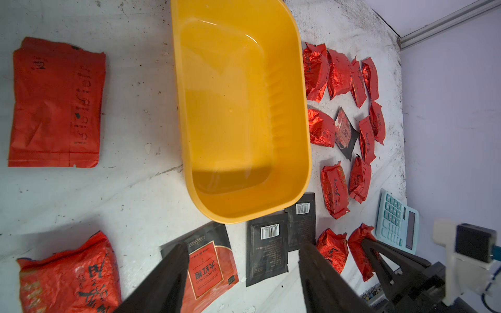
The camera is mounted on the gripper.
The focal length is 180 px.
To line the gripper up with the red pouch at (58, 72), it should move 15.8 cm to the left and 7.9 cm up.
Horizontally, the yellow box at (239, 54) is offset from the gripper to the left.
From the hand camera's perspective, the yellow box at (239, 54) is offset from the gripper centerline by 9.3 cm up.
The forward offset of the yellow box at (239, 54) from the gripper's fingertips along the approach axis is 23.0 cm.
